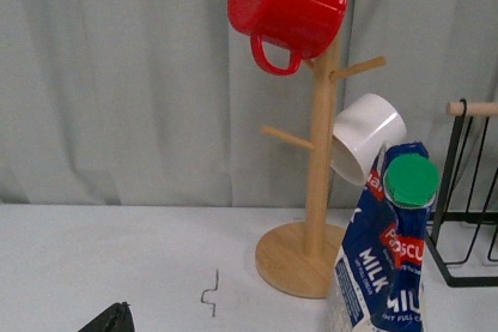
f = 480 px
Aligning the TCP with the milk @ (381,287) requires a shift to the right.
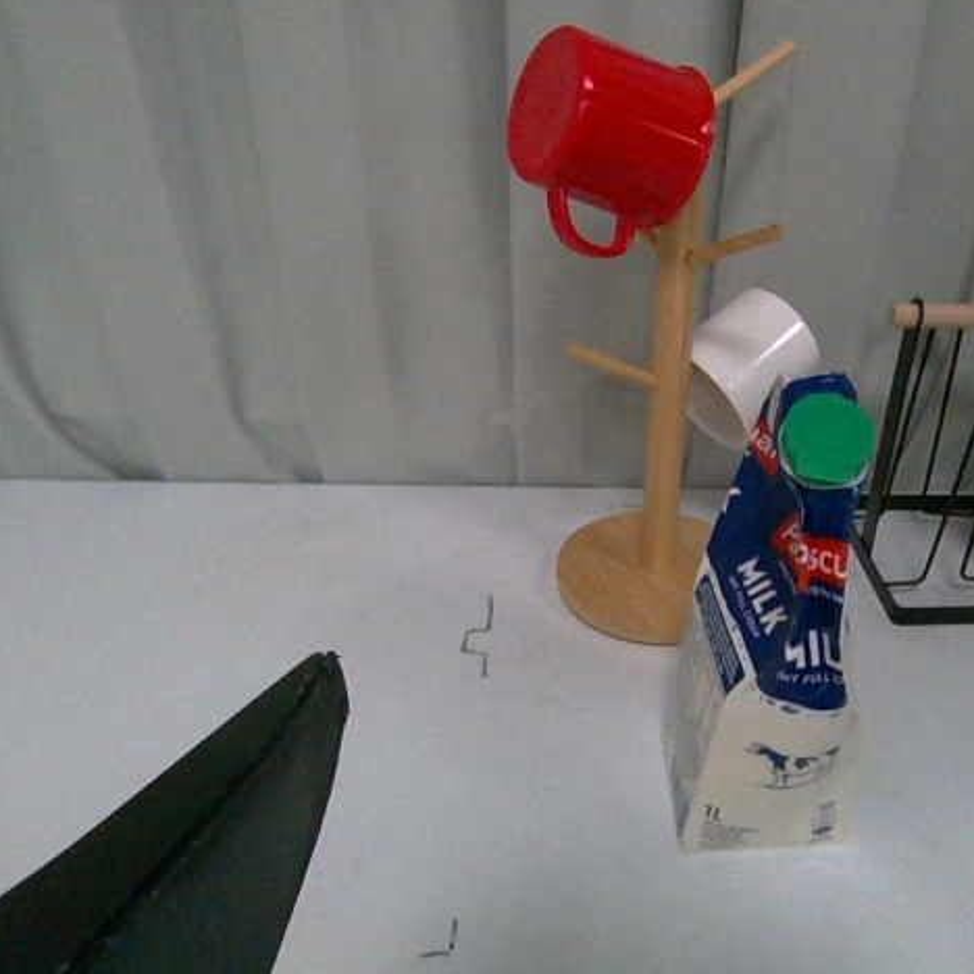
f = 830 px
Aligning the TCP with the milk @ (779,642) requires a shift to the right.
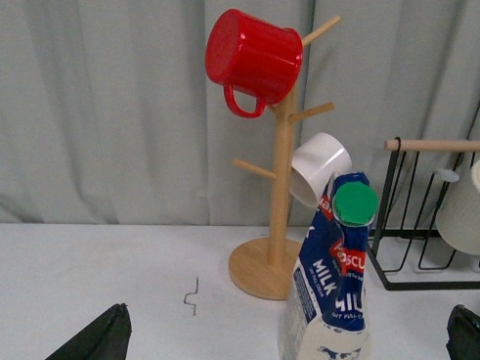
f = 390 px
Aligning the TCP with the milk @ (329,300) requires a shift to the right.
